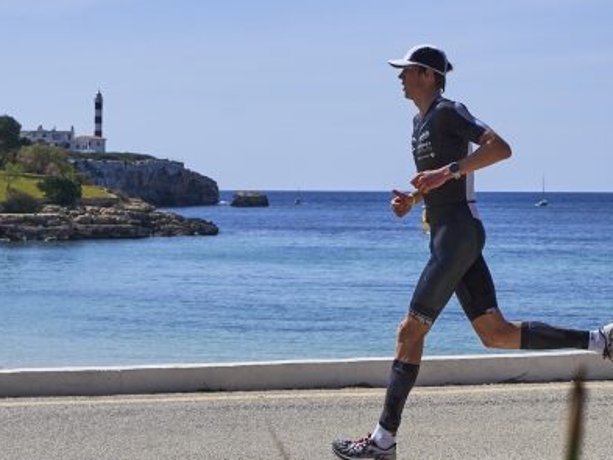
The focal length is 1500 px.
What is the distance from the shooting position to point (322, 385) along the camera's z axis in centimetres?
964

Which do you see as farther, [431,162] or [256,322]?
[256,322]

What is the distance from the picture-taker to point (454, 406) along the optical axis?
882 centimetres

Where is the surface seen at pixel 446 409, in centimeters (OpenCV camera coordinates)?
(82, 104, 873)

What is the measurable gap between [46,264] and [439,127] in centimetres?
6528

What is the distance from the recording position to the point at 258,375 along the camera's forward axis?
965 cm

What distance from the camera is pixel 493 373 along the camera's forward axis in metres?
9.61

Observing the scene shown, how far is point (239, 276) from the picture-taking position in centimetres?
5883

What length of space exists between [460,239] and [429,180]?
1.13 ft

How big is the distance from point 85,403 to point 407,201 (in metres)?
3.07

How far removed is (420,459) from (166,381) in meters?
2.66

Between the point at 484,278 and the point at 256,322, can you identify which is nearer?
the point at 484,278

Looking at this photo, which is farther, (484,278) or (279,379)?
(279,379)

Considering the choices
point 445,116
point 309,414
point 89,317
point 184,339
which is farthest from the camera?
point 89,317

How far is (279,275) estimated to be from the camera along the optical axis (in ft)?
191

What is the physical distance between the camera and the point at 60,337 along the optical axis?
1321 inches

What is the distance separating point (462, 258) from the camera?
279 inches

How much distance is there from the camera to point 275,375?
9654 mm

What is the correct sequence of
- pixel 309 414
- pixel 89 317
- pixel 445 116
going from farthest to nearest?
pixel 89 317 → pixel 309 414 → pixel 445 116

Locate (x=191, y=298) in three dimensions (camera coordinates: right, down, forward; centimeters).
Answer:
(-361, 215, 4753)

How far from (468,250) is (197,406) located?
2.57 m

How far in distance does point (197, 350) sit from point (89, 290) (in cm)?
2236

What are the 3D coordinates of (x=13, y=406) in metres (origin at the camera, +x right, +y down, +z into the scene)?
(-1.74, 1.05, 9.10)
